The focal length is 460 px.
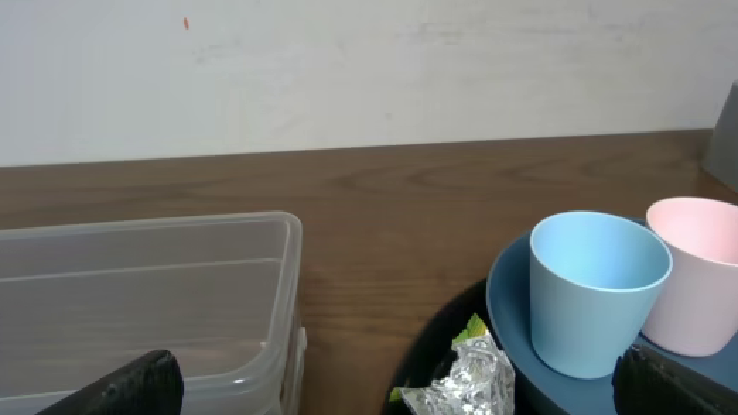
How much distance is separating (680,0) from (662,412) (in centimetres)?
62.4

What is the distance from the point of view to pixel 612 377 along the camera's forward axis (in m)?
0.280

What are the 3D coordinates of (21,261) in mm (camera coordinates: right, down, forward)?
(-217, 34, 300)

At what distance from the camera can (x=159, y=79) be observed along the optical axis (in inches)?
22.70

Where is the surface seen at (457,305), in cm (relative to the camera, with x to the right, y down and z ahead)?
(6.3, 7.0, 32.4)

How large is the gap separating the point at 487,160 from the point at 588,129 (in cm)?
16.7

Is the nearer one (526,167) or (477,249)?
(477,249)

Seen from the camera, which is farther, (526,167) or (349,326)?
(526,167)

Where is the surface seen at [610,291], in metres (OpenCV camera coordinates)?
(0.120, 0.042, 0.221)

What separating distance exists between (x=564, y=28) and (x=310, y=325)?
0.461 meters

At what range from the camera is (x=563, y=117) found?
0.600m

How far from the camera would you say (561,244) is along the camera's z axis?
0.286 m

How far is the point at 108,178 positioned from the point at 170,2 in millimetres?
226

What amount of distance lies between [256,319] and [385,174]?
26.5cm

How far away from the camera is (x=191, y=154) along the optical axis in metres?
0.625

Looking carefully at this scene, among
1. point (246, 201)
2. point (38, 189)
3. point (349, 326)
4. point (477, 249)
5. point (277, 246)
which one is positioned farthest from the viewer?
point (38, 189)

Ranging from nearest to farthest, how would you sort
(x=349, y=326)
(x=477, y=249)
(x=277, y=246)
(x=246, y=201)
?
(x=277, y=246) < (x=349, y=326) < (x=477, y=249) < (x=246, y=201)

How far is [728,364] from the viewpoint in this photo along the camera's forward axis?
10.65 inches

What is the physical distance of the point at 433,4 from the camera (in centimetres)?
53.1

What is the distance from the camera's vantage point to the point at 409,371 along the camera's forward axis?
282 mm

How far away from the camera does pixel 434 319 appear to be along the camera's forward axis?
31.1 cm

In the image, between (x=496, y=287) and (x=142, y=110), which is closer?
(x=496, y=287)

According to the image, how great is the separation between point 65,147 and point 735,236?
720 mm
